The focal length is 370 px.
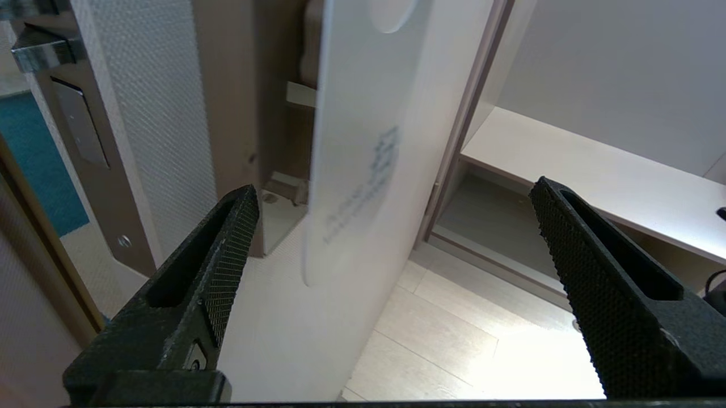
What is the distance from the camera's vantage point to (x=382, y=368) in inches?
39.12

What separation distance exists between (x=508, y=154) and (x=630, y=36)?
52.4cm

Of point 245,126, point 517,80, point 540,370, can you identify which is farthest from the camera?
point 517,80

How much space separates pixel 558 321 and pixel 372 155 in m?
1.268

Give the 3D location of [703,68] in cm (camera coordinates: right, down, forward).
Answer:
(101.1, -42.3, 109.6)

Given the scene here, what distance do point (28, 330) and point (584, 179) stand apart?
1.257m

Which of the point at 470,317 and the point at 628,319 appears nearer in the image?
the point at 628,319

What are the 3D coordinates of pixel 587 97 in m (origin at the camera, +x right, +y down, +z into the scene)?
(0.776, -0.390, 1.275)

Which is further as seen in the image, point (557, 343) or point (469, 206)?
point (469, 206)

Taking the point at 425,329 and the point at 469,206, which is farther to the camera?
the point at 469,206

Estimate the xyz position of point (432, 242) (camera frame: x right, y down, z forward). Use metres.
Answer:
(0.248, 0.119, 1.354)

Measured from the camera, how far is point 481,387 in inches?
39.33

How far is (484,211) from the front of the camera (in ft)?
4.729

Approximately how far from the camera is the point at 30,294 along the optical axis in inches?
7.43

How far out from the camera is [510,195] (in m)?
1.544

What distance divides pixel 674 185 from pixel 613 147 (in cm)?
22.5

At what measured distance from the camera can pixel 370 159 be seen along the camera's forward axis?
6.61 inches

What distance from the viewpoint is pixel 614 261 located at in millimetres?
80

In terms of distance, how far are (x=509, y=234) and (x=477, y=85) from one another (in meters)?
0.631

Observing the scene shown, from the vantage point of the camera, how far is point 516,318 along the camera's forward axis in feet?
3.865

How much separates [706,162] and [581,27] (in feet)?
1.974

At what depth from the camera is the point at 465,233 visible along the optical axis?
1.344 meters

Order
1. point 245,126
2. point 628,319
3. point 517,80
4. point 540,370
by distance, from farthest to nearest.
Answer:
point 517,80
point 540,370
point 245,126
point 628,319
